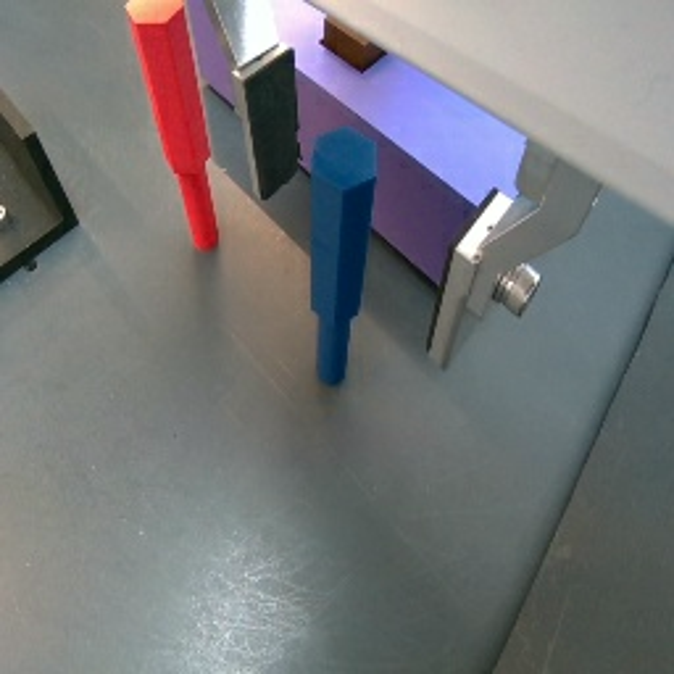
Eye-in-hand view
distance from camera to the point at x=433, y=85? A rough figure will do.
It's roughly 0.22 m from the lens.
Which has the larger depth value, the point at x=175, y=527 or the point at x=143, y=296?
The point at x=143, y=296 is further.
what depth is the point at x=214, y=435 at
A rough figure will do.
Depth: 0.19 m.
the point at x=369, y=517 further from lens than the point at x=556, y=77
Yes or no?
yes
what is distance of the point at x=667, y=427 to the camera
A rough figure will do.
About 0.17 m from the camera.
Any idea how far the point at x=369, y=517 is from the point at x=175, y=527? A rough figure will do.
They're about 0.08 m apart.
